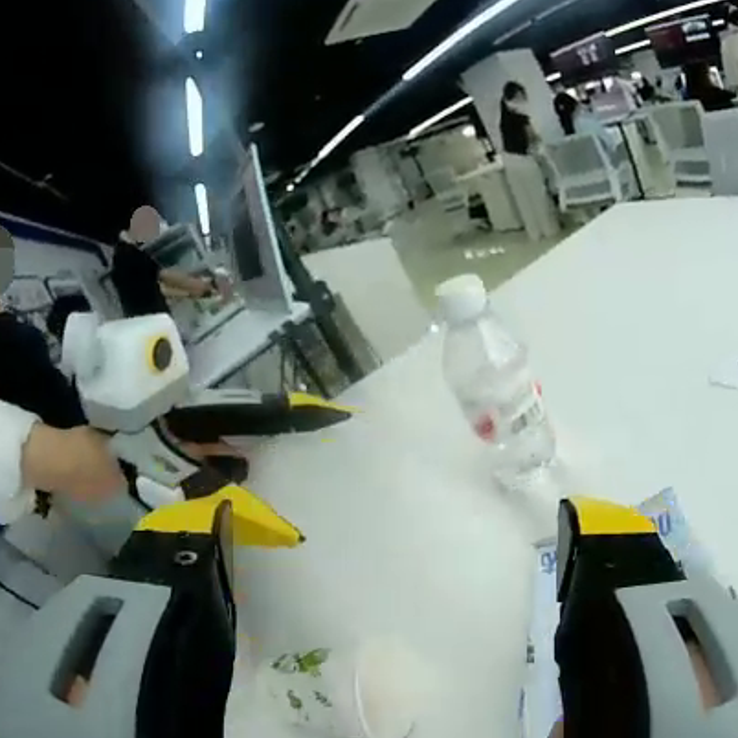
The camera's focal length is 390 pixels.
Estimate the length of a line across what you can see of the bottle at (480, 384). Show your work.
Actual size ≈ 5.5 cm
Opposite edges: (453, 395), (528, 365)
Apparent size = √((528 - 453)² + (395 - 365)²) = 81 px
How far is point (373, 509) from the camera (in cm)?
33.7
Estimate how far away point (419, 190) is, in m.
4.97
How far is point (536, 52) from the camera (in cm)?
399.0
